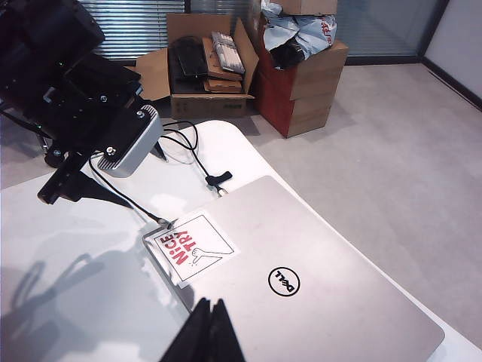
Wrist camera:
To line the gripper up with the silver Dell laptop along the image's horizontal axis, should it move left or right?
right
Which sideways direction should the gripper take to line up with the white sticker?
left
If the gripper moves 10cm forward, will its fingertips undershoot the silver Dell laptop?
yes
